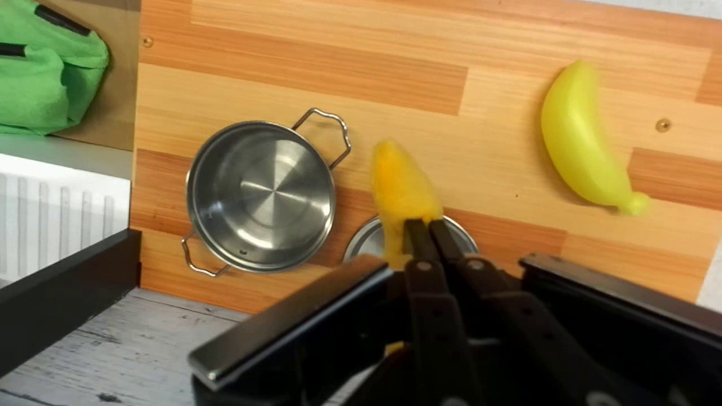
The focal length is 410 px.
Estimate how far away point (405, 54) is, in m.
0.27
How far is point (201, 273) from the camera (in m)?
0.32
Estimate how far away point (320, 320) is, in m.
0.10
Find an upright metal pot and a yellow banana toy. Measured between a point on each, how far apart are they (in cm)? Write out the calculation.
Upright metal pot: at (259, 197), depth ≈ 29.9 cm
Yellow banana toy: at (578, 141), depth ≈ 24.1 cm
Offset across the image ≈ 20.3 cm
Depth offset = 29.9 − 24.1 = 5.8 cm
Straight-line distance = √(offset across the image² + depth offset²) = √(20.3² + 5.8²) = 21.1 cm
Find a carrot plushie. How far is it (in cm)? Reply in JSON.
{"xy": [401, 192], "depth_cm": 17.9}
